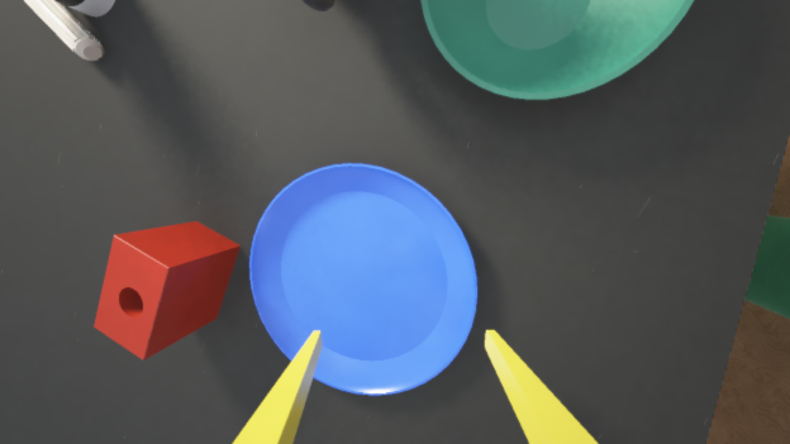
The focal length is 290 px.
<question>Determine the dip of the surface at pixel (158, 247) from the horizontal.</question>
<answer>Approximately 90°.</answer>
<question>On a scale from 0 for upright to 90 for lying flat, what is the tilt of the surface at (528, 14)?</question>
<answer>Approximately 90°.</answer>
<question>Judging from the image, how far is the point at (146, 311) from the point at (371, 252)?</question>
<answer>Approximately 14.8 centimetres.</answer>
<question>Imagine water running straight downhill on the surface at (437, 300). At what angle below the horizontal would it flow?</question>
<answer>Approximately 0°.</answer>
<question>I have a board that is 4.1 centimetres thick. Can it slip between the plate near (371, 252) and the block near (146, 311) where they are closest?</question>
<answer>No.</answer>
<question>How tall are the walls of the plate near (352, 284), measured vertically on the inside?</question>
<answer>Approximately 1.2 centimetres.</answer>
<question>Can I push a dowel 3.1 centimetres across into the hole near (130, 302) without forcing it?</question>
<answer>No.</answer>
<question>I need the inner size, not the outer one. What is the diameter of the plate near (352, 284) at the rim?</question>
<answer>Approximately 16.2 centimetres.</answer>
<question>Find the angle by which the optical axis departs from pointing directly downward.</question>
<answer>Approximately 16°.</answer>
